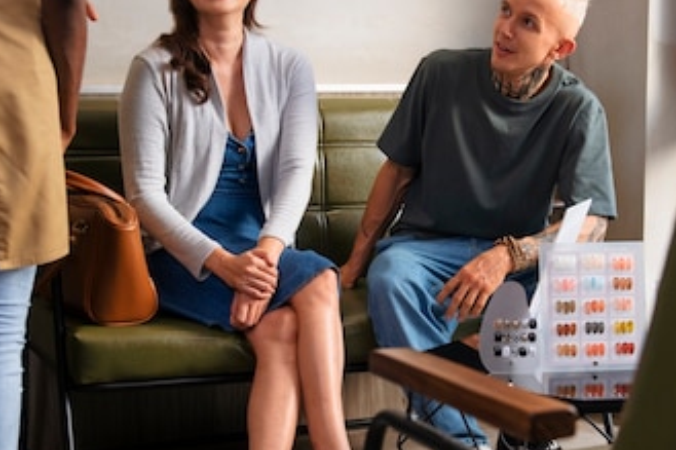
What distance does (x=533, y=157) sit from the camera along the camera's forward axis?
126 inches

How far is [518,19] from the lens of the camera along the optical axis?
10.1ft

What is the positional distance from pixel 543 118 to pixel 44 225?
148 centimetres

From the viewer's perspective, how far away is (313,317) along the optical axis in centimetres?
282

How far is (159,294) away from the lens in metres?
3.04

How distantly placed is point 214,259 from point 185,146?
303 millimetres

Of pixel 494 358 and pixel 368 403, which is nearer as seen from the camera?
pixel 494 358

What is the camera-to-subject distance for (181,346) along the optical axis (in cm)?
286

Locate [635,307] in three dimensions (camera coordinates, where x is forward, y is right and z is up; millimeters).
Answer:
(2447, 570, -157)

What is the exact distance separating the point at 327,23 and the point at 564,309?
5.56 feet

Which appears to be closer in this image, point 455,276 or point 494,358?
point 494,358

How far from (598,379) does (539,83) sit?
1.03 metres

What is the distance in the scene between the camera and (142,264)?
287 centimetres

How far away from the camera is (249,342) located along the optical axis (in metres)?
2.89

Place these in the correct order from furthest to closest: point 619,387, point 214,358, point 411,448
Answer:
point 411,448 > point 214,358 > point 619,387

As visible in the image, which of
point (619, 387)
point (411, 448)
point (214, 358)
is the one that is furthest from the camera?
point (411, 448)

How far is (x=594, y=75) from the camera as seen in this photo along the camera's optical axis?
4046 millimetres

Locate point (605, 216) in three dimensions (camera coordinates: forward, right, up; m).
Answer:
(3.16, 0.66, 0.02)

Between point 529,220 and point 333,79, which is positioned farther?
point 333,79

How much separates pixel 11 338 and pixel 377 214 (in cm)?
135

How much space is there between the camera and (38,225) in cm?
214

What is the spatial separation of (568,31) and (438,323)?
78 centimetres

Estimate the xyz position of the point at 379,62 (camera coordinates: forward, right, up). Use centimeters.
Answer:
(393, 13, 49)
